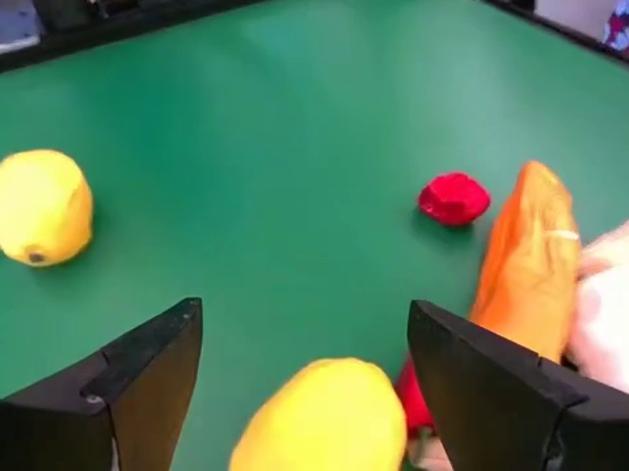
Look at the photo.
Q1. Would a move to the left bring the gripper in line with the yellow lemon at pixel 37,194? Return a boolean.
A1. True

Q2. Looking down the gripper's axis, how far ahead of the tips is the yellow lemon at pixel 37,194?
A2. 10.7 centimetres.

